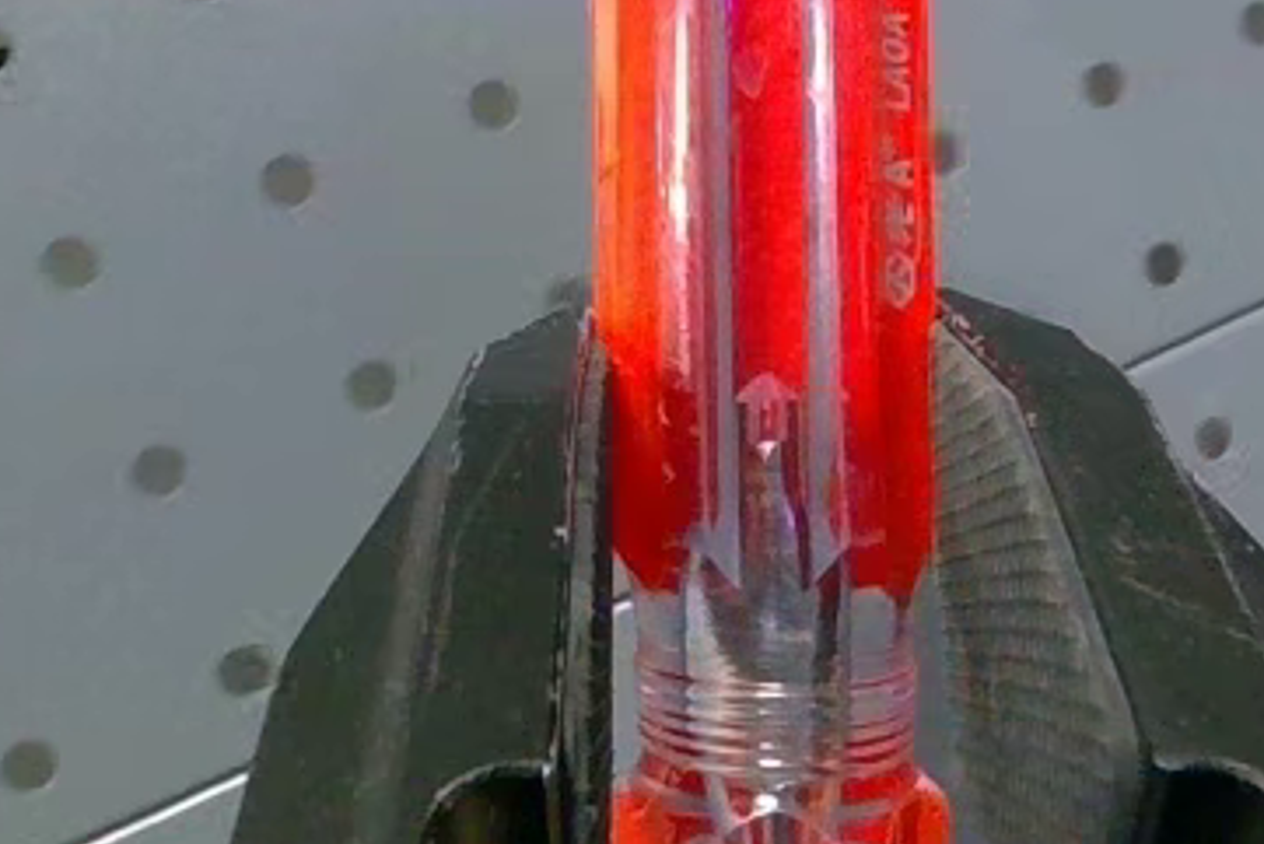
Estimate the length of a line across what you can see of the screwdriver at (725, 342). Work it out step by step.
Physical size ≈ 2.2 cm
Endpoints: (604, 345), (930, 337)
Size in the image = sqrt((930 - 604)^2 + (345 - 337)^2) = 326 px
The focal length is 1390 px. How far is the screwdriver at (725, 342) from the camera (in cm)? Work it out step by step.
Depth = focal length * physical size / size in the image = 1390 * 2.2 / 326 = 9.4 cm
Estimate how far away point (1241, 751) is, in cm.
5.9
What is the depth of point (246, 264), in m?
0.16
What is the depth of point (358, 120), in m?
0.16
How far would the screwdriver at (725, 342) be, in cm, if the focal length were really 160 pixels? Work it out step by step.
Depth = focal length * physical size / size in the image = 160 * 2.2 / 326 = 1.1 cm
